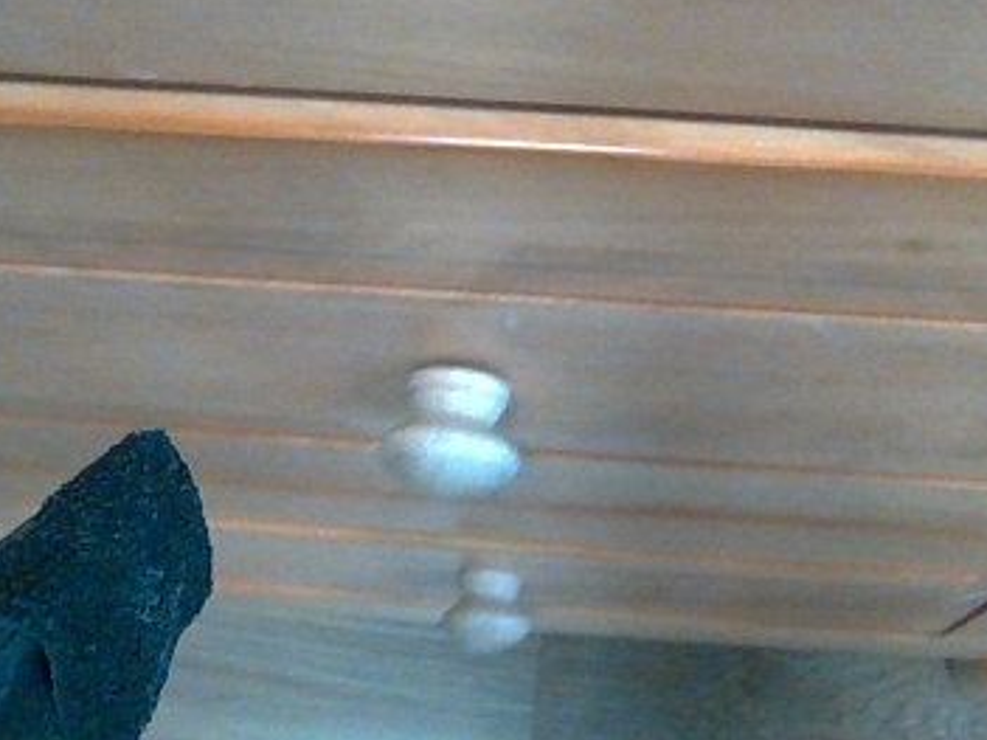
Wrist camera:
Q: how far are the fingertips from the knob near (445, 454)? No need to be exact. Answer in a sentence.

The gap from the gripper tips to the knob near (445, 454) is around 117 mm.

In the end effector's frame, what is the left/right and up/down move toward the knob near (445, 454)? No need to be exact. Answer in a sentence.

The in-plane displacement from the gripper axis to the knob near (445, 454) amounts to 22 mm left and 76 mm down.

